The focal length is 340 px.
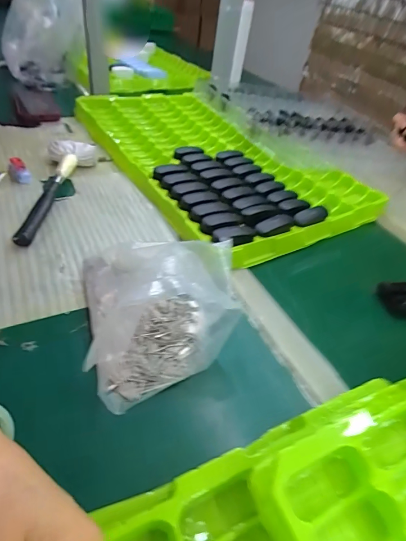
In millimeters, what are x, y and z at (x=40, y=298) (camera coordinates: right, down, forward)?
(-181, 31, 374)

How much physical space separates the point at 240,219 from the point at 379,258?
206 millimetres

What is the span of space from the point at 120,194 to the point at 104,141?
187 mm

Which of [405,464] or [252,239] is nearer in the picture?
[405,464]

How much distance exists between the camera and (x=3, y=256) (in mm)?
419

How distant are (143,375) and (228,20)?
0.93 metres

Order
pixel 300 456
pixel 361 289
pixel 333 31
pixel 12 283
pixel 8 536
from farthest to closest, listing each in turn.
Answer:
pixel 333 31 > pixel 361 289 > pixel 12 283 > pixel 300 456 > pixel 8 536

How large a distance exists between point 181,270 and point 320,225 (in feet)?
1.03

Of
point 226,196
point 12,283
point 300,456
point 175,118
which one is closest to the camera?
point 300,456

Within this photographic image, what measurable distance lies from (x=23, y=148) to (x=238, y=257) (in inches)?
18.77

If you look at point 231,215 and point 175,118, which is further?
point 175,118

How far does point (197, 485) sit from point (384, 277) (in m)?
0.37

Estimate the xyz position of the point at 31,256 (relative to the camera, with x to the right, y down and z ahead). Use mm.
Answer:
(-214, -17, 418)

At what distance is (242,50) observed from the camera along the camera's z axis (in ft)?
3.00

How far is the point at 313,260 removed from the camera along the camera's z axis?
0.50 metres

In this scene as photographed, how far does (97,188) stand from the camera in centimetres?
54.6

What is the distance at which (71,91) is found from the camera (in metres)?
0.86

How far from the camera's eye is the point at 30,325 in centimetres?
35.0

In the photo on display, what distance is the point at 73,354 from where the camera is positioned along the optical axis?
0.34 metres

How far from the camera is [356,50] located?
3.944ft

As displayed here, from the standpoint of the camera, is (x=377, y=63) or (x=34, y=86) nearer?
(x=34, y=86)

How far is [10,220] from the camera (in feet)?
1.49

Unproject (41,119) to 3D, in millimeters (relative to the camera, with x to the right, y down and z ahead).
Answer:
(-336, -314, 698)
